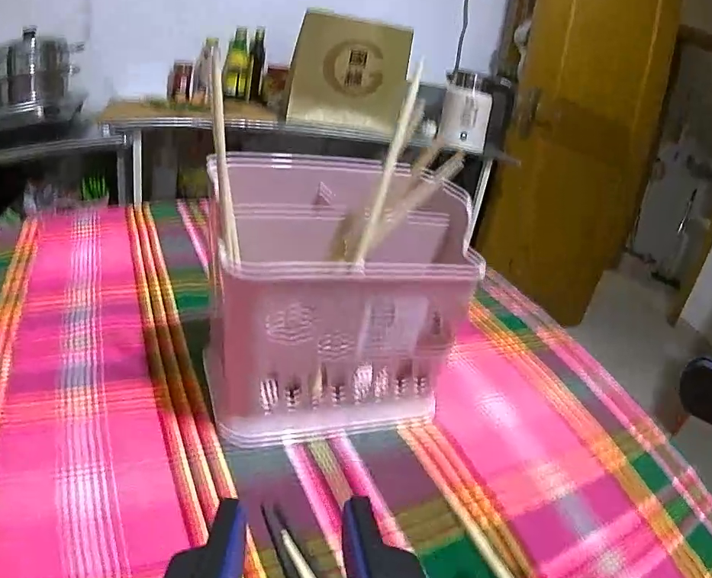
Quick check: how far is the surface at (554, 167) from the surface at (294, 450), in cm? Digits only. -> 163.0
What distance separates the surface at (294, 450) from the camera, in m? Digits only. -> 0.257
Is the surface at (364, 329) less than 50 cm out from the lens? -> Yes
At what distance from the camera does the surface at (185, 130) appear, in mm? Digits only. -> 1342
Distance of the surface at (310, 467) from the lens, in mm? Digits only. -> 249
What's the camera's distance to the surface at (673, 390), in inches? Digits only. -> 75.3
